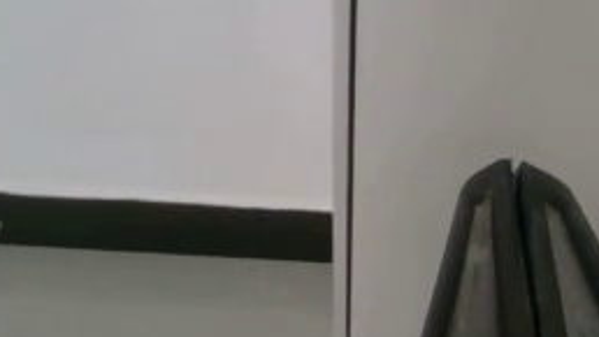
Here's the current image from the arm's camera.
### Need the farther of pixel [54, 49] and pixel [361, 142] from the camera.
My answer is pixel [54, 49].

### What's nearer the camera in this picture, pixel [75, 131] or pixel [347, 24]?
Going with pixel [347, 24].

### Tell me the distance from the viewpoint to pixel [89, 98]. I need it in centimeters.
Around 74.5 centimeters.

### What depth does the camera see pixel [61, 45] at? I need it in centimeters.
Roughly 71.8 centimeters from the viewpoint.

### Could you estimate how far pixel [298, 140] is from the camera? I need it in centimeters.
Pixel [298, 140] sits about 74.2 centimeters away.

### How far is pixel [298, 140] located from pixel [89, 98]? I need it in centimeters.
Straight line: 18.9 centimeters.

